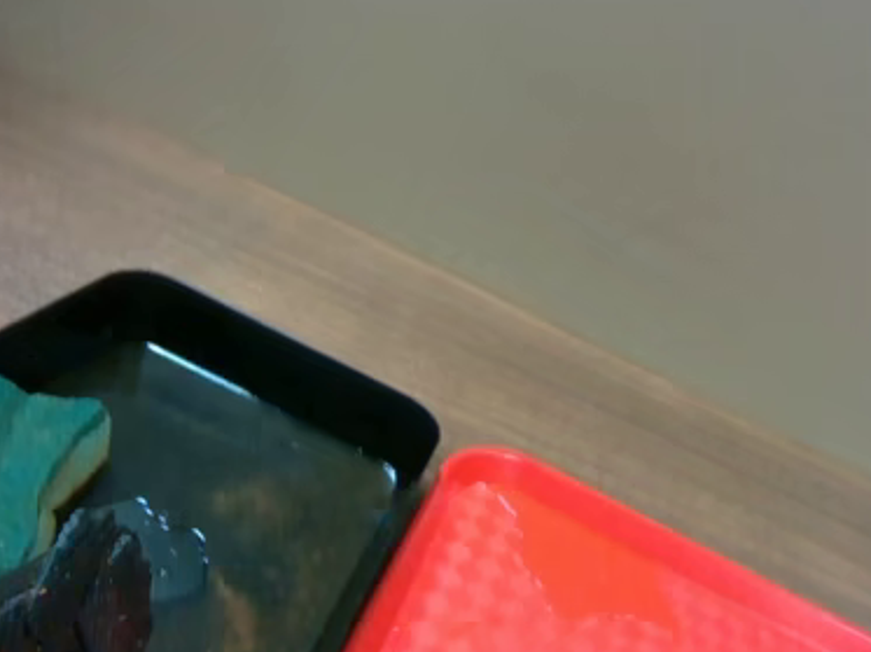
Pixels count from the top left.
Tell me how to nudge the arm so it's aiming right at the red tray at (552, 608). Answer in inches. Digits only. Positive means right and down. 0.5, 9.0
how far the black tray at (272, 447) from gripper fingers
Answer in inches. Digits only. 12.4
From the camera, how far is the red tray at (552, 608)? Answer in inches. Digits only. 14.6
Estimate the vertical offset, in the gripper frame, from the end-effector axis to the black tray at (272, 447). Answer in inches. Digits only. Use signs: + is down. 6.4
